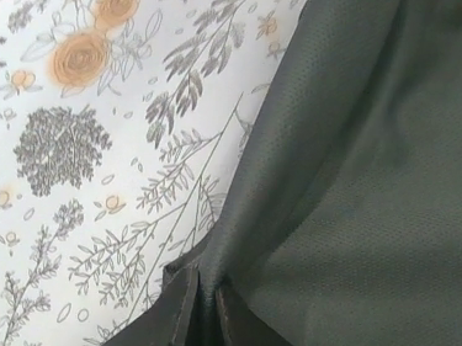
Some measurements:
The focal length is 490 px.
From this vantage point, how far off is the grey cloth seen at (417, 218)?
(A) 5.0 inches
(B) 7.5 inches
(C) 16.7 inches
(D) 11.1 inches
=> B
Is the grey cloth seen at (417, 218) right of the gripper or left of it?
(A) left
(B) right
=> B
